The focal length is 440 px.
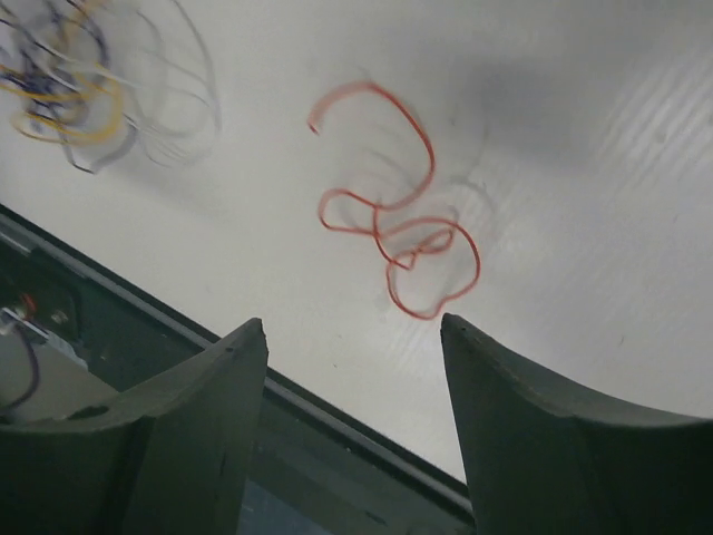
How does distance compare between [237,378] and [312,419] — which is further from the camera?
[312,419]

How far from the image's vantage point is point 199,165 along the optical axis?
0.281 m

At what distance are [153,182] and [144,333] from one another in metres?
0.161

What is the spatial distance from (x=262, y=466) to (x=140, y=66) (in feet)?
1.154

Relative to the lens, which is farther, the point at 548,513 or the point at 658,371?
the point at 658,371

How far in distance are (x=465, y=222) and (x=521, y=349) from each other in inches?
3.27

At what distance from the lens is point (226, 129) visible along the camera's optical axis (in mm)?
260

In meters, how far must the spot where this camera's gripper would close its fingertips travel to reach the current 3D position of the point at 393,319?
0.130

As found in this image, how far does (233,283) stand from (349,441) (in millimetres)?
160

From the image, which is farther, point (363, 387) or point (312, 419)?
point (312, 419)

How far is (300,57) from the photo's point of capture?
0.725 ft

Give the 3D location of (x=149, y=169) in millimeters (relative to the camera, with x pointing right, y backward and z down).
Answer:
(-145, -301, -72)

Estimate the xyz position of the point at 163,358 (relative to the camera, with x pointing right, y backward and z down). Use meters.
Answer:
(-0.181, -0.403, 0.079)

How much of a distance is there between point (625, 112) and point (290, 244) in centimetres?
19.2

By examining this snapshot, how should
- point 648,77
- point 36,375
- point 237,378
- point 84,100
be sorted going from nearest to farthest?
point 237,378 → point 648,77 → point 84,100 → point 36,375

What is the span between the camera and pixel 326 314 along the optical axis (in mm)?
298

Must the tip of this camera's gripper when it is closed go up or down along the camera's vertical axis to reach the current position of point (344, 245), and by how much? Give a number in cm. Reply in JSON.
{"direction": "up", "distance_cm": 3.4}

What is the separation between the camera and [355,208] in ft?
0.821

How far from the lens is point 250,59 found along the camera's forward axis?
23.3 cm

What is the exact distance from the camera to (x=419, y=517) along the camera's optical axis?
358 millimetres

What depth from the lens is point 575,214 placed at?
204 millimetres

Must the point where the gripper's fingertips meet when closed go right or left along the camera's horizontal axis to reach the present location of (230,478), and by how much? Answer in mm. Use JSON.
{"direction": "left", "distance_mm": 29}

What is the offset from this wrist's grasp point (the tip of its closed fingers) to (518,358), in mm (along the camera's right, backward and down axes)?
(39, 47, 2)

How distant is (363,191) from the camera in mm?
243

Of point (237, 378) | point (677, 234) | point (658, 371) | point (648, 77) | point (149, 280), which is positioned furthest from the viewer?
point (149, 280)

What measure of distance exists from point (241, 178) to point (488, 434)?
224mm

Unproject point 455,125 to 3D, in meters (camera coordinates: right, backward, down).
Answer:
(0.046, -0.207, -0.071)
